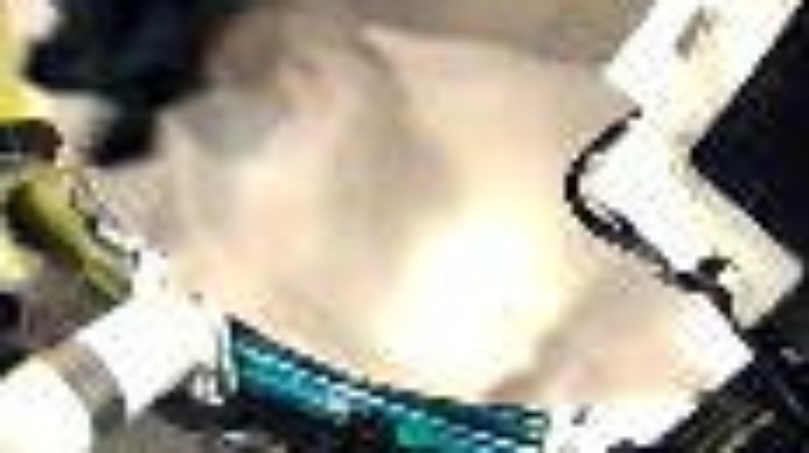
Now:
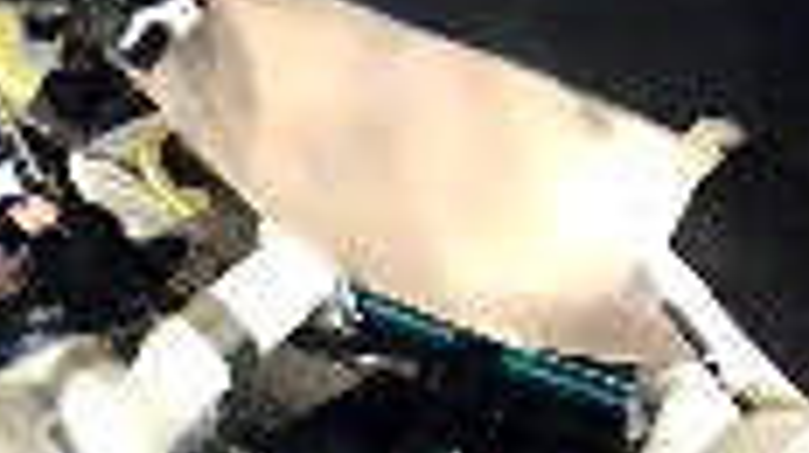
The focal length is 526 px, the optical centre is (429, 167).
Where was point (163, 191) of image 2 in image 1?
[3, 246]
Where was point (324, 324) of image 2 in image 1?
[197, 390]
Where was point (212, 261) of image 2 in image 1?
[50, 322]
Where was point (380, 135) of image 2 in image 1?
[323, 166]
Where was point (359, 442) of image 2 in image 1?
out of view
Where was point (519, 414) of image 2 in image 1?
out of view
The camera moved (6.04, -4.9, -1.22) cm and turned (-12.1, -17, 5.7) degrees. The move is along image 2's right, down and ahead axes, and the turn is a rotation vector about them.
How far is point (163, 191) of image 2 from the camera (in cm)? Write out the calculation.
Match in image 1: (3, 246)
Lens distortion: too large to triangulate
Estimated depth ≈ 153.1 cm
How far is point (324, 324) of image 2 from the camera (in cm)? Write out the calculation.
Match in image 1: (197, 390)
Lens distortion: too large to triangulate
Estimated depth ≈ 66.1 cm
